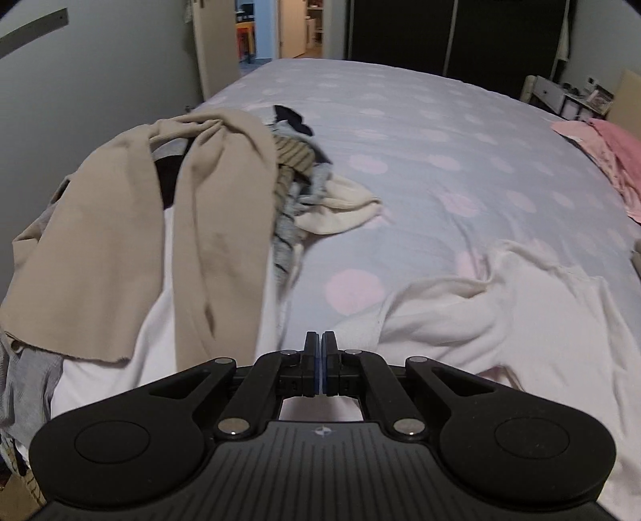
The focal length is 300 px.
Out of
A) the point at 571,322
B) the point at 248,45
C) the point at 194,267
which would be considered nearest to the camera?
the point at 194,267

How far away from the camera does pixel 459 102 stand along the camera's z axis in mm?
836

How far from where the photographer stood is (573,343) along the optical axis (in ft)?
0.98

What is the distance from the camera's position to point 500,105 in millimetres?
918

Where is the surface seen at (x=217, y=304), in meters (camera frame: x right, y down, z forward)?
(-0.082, 0.026, 0.225)

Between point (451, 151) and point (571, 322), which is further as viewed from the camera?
point (451, 151)

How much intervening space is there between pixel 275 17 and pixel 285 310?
9.424ft

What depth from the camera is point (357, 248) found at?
388mm

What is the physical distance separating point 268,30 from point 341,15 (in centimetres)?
114.5

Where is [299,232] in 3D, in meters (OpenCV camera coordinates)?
(-0.029, -0.046, 0.354)

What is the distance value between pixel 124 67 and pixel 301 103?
96.6 centimetres

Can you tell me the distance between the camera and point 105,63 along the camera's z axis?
78.3cm

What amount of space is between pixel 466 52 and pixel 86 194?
214.4 centimetres

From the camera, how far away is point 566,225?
0.47m

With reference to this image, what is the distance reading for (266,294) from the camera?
25.5 cm

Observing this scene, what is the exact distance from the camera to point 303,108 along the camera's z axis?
69.5cm

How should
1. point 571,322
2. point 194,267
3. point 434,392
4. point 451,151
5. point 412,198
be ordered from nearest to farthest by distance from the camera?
point 434,392, point 194,267, point 571,322, point 412,198, point 451,151

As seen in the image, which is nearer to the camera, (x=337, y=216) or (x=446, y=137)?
(x=337, y=216)

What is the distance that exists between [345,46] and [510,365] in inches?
79.17

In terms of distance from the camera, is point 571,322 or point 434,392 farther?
point 571,322

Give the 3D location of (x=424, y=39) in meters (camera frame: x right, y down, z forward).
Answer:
(0.637, -1.465, 1.420)

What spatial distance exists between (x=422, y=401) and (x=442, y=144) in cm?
66.3

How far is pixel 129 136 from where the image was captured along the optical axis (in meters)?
0.23
